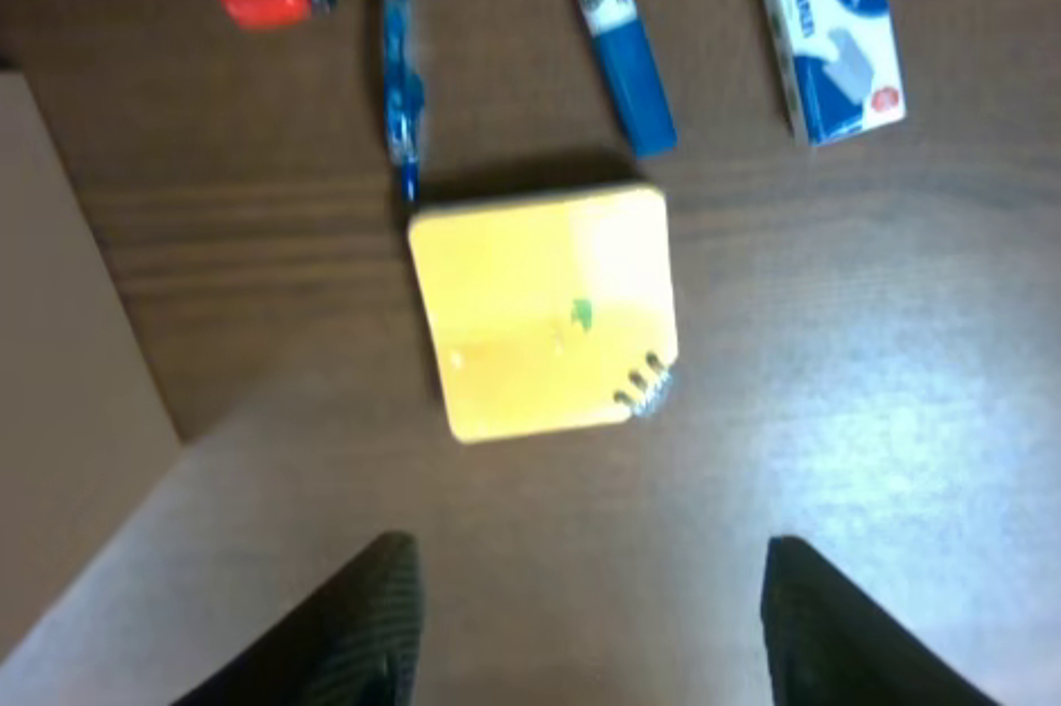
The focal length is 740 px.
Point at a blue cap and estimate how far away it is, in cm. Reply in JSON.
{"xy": [624, 48], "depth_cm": 21.2}
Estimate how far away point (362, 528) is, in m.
0.279
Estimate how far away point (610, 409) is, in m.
0.251
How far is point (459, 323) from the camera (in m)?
0.238
